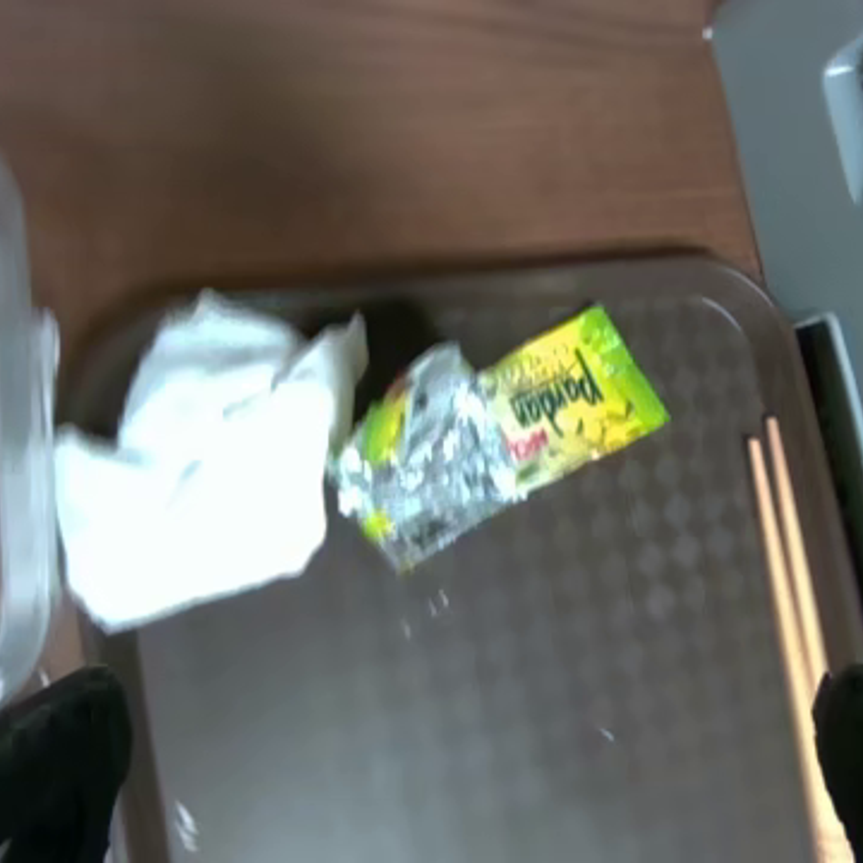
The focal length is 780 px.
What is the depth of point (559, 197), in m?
0.34
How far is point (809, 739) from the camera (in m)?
0.33
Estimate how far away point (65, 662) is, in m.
0.25
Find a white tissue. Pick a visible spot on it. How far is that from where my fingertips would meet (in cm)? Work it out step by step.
Where the fingertips would meet: at (469, 707), depth ≈ 9.5 cm
White tissue: at (192, 518), depth ≈ 25.8 cm
Forward = object depth − fingertip depth = 25.8 − 9.5 = 16.3 cm
Right of the fingertips ≈ -9.3 cm
Down from the fingertips ≈ -0.5 cm
Distance = √(forward² + right² + down²) = √(16.3² + (-9.3)² + (-0.5)²) = 18.8 cm
